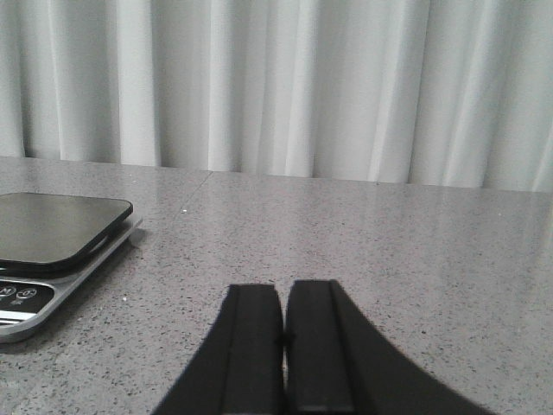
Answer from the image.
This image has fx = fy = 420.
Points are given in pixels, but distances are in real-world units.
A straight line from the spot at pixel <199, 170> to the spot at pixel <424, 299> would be 0.45 m long.
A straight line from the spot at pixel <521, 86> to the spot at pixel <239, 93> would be 0.44 m long.
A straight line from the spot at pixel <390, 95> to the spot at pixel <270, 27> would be 0.21 m long.
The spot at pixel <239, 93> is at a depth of 0.70 m.
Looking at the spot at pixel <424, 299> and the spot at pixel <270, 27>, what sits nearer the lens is the spot at pixel <424, 299>.
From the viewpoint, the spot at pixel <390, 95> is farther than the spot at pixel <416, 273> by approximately 0.26 m.
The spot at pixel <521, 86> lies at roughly 0.67 m from the camera.
